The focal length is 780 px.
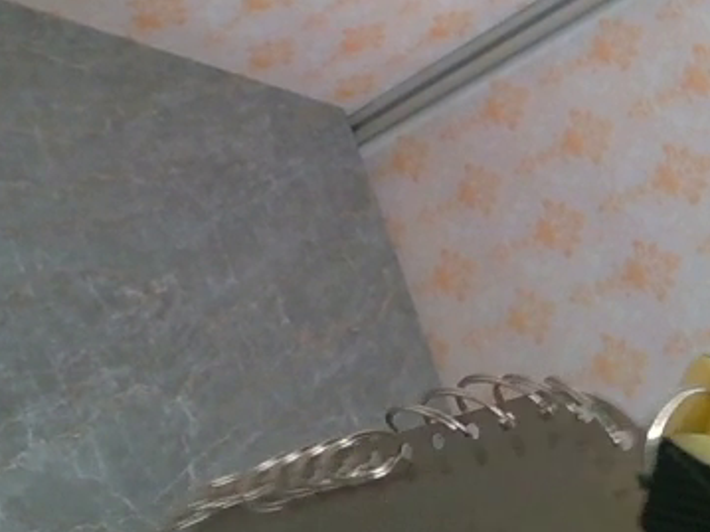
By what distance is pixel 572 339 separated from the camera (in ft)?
2.577

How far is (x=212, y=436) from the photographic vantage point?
1.723 ft

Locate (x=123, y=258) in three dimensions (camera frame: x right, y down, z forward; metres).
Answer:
(-0.157, -0.005, 0.519)

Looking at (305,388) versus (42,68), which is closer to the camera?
(42,68)

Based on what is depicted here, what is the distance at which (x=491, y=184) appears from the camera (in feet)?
2.735

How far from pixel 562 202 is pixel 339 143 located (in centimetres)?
23.7

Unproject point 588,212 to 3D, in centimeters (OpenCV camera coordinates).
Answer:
(22.7, -5.4, 77.8)

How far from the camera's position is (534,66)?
808 millimetres

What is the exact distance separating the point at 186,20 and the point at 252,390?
0.303 meters

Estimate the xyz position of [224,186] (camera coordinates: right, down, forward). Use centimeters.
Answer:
(-10.9, -6.6, 64.1)

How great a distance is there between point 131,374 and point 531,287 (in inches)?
17.85

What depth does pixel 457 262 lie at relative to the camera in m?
0.854

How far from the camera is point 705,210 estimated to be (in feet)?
2.368

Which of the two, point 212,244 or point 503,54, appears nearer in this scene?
point 212,244

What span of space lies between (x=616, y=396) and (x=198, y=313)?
1.367 feet

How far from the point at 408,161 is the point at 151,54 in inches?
13.90

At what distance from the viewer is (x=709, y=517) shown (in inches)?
3.38

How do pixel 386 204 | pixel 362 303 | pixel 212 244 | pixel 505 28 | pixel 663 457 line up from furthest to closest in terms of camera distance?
pixel 386 204, pixel 505 28, pixel 362 303, pixel 212 244, pixel 663 457

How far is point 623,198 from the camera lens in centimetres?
75.9

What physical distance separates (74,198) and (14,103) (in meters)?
0.074

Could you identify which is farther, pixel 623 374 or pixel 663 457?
pixel 623 374

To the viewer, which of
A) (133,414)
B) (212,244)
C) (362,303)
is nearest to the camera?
(133,414)

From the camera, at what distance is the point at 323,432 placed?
0.623 m
